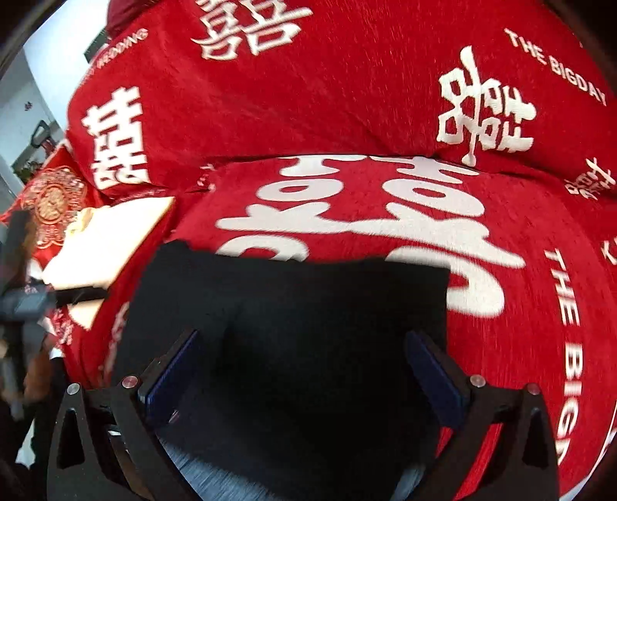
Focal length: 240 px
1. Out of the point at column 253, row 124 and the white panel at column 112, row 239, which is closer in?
the point at column 253, row 124
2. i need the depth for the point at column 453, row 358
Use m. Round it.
approximately 0.14 m
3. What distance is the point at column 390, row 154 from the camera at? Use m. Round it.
approximately 0.35 m
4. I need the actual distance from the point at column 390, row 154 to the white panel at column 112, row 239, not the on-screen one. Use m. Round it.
approximately 0.62 m
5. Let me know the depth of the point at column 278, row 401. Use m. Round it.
approximately 0.12 m
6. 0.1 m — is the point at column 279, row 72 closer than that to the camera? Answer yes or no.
no
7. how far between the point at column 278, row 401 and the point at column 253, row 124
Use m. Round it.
approximately 0.41 m
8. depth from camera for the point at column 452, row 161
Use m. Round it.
approximately 0.31 m
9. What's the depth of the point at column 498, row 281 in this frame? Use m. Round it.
approximately 0.17 m
